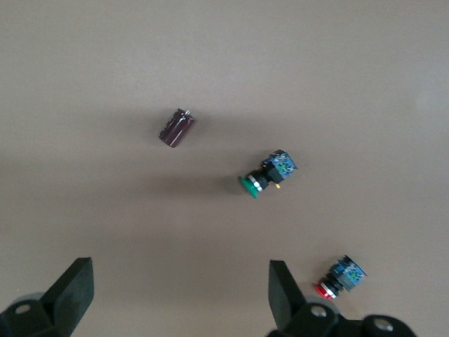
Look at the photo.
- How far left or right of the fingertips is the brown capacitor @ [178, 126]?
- Left by 0.021 metres
